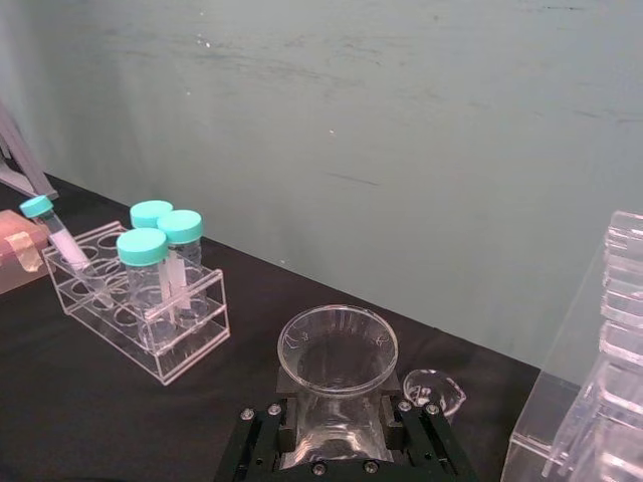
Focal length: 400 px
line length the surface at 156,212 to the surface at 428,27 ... 508 mm.
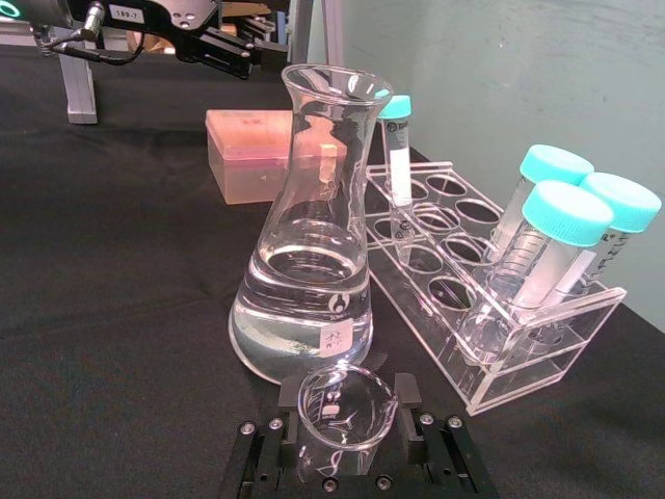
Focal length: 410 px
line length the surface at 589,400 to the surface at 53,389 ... 298 mm.
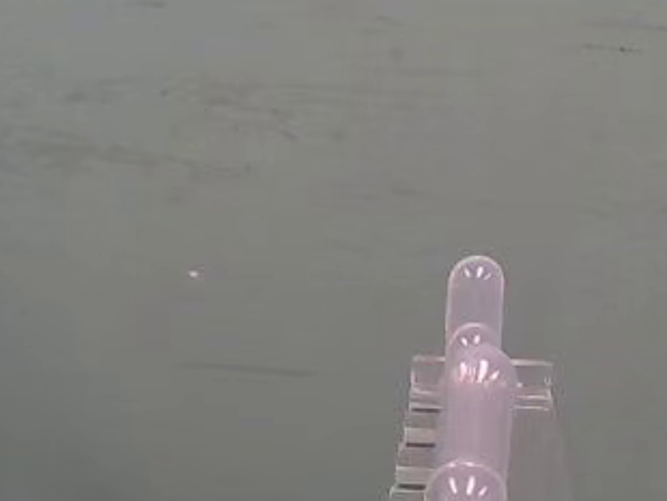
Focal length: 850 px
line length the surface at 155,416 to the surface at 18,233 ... 209 mm.
